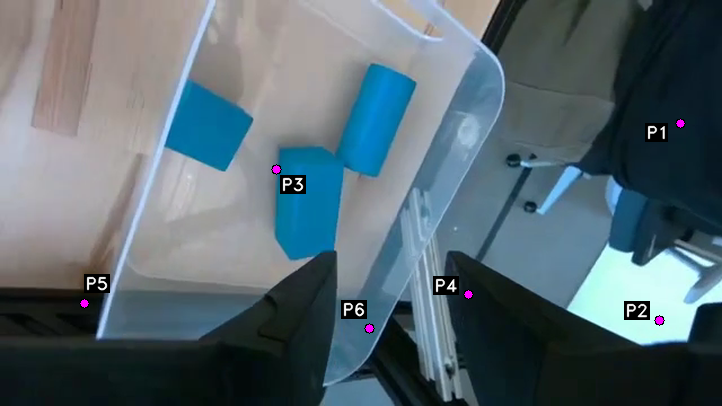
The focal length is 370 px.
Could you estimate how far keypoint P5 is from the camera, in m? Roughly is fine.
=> approximately 0.20 meters
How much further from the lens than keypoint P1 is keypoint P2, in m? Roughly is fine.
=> approximately 1.59 meters
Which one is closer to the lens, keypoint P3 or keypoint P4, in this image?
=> keypoint P4
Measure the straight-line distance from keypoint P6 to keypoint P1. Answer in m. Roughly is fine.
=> approximately 0.49 meters
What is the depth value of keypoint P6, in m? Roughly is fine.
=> approximately 0.26 meters
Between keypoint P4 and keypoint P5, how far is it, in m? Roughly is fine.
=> approximately 0.22 meters
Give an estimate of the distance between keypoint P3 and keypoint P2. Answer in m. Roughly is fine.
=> approximately 2.59 meters
